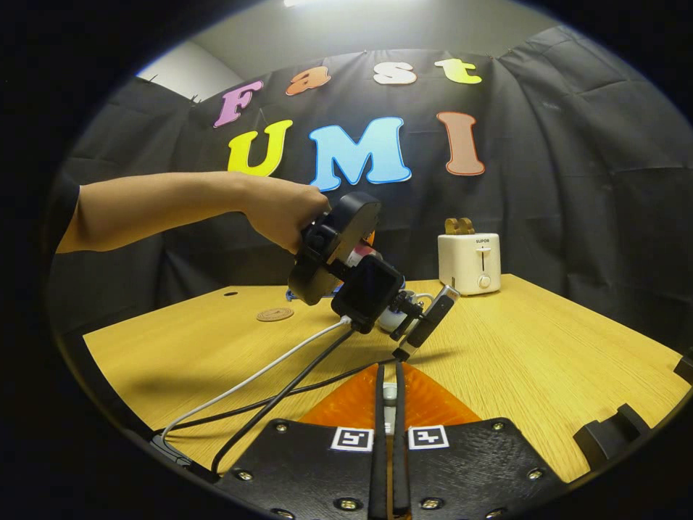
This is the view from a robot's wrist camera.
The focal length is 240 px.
farther object (pixel (219,281) | pixel (330,332)) = pixel (219,281)
depth to pixel (380,158) (cm) = 71.6
measured depth of pixel (586,245) (cm) = 41.3
distance pixel (330,332) to pixel (219,281) (cm) = 71.0
Distance (pixel (386,92), pixel (264,207)) (cm) = 87.1
pixel (264,207) z-depth (cm) = 21.1
depth of pixel (460,136) (cm) = 65.3
